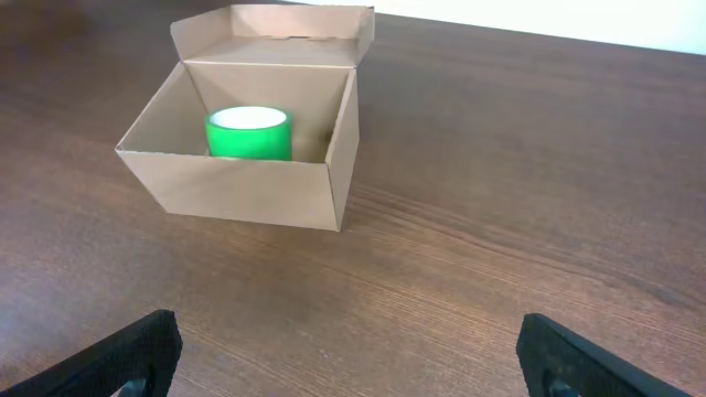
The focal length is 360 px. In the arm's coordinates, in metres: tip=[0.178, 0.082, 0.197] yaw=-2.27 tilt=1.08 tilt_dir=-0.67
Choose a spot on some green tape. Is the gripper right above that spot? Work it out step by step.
Green tape: at (248, 130)
Where the gripper would land: below the picture
Gap right in the picture ≈ -0.104 m
Gap up in the picture ≈ 0.223 m
Picture right, in the arm's axes = (cos(yaw), sin(yaw)) = (cos(-2.27), sin(-2.27)) = (-0.644, -0.765)
Picture up, in the arm's axes = (-sin(yaw), cos(yaw)) = (0.765, -0.644)
Move = gap right · picture right + gap up · picture up = -0.104 · (-0.644, -0.765) + 0.223 · (0.765, -0.644) = (0.238, -0.064) m
Target = tip + move = (0.178, 0.082) + (0.238, -0.064) = (0.416, 0.018) m
Length of the move = √(0.238² + (-0.064)²) = 0.246 m
Lined up (within 0.02 m)? 0.246 ≥ 0.02, so no
